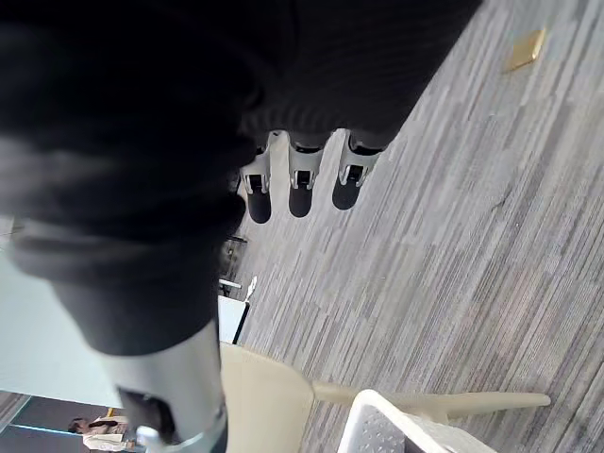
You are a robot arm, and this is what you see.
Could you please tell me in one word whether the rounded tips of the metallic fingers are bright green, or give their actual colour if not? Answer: Black
the depth at point (415, 283) (millimeters)? No need to be exact. Answer: I'd estimate 1044 mm.
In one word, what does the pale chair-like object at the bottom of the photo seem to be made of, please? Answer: Plastic
Which lies at the greater depth: the grey floor at pixel (454, 235) or point (209, 315)? Answer: I think the grey floor at pixel (454, 235).
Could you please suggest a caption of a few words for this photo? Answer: Robotic fingers above a streaked floor
